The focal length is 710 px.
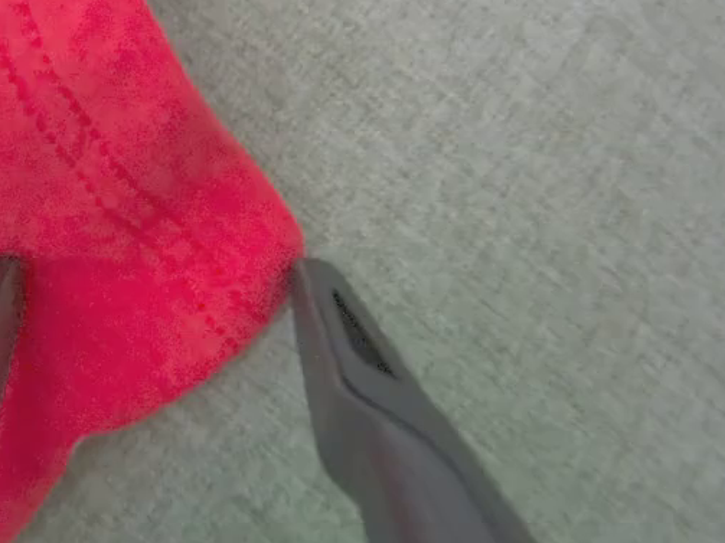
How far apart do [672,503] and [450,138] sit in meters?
0.077

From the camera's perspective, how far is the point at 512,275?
14.6 cm

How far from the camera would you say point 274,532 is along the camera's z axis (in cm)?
12.3

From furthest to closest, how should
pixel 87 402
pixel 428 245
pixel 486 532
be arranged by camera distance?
pixel 428 245 > pixel 87 402 > pixel 486 532

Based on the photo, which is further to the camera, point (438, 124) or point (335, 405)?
point (438, 124)

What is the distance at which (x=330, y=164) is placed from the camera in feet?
0.441

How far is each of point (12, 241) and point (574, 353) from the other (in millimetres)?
104

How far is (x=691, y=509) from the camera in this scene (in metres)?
0.155

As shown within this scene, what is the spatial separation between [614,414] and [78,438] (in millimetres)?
97

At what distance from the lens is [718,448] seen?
15.9cm

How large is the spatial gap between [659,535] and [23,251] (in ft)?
0.406

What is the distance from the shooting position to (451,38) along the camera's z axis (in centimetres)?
14.9

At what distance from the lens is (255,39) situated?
5.17 inches

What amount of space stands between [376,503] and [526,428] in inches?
2.61

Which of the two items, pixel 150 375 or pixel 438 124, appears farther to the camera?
pixel 438 124

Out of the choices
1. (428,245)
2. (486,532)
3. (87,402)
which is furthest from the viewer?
(428,245)

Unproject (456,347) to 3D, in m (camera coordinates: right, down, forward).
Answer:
(0.016, 0.013, 0.140)

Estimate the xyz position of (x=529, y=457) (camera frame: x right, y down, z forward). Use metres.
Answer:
(0.028, 0.032, 0.143)

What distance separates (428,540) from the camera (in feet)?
0.248

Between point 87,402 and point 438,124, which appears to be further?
point 438,124

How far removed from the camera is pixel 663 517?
0.153 metres

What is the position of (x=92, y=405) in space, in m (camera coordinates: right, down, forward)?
(-0.042, 0.022, 0.111)

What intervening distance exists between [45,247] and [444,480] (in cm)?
6.7
